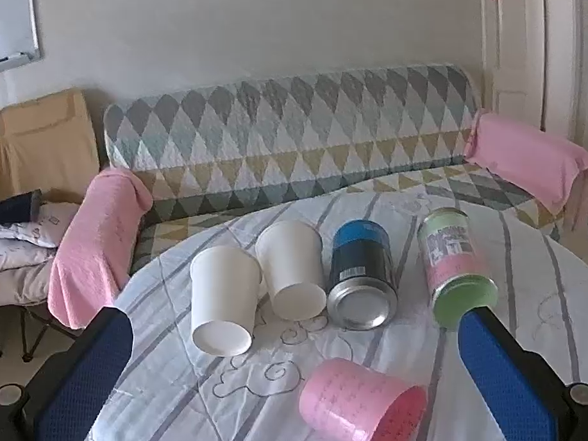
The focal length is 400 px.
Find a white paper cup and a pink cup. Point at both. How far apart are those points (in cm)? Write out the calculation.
White paper cup: pixel (288, 250), depth ≈ 37.9 cm
Pink cup: pixel (367, 412), depth ≈ 20.6 cm
Offset across the image ≈ 9.0 cm
Depth offset = 37.9 − 20.6 = 17.3 cm
Straight-line distance = √(offset across the image² + depth offset²) = √(9.0² + 17.3²) = 19.5 cm
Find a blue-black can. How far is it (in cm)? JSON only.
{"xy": [363, 296], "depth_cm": 32.9}
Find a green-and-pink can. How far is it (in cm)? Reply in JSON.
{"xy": [460, 282], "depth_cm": 30.9}
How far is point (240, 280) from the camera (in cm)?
34.5
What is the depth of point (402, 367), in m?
0.29
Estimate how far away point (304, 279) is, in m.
0.35
